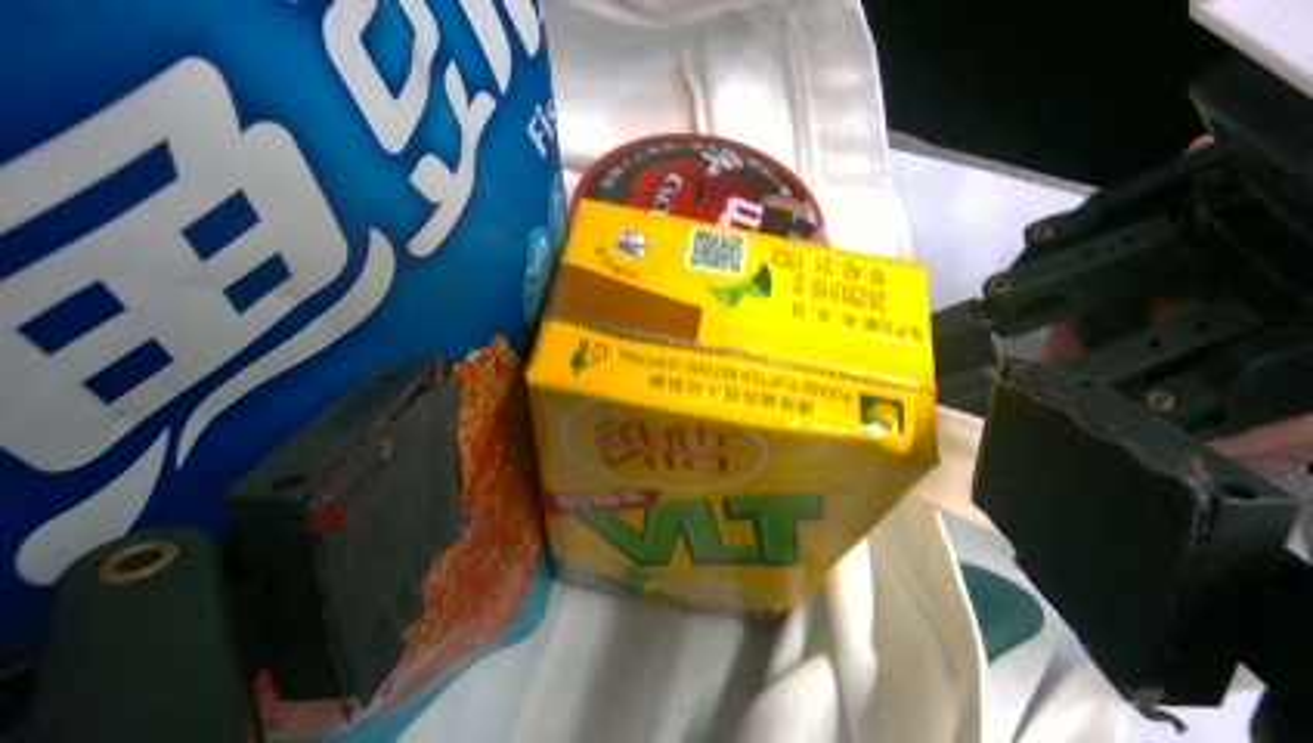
Question: I need the width of the yellow drink carton at <729, 425>. Answer in a sentence.
Answer: I'd put it at 2.5 in.

